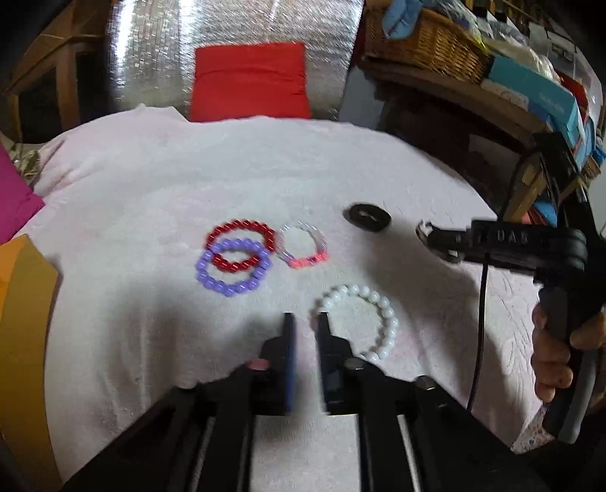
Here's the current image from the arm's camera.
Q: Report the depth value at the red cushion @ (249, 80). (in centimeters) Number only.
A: 57.2
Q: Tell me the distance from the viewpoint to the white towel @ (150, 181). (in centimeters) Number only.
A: 26.9
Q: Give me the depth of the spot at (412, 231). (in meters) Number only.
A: 0.260
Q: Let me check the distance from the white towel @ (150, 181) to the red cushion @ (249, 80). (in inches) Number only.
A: 22.1
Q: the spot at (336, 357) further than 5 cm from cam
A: yes
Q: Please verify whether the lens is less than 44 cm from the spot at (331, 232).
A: yes
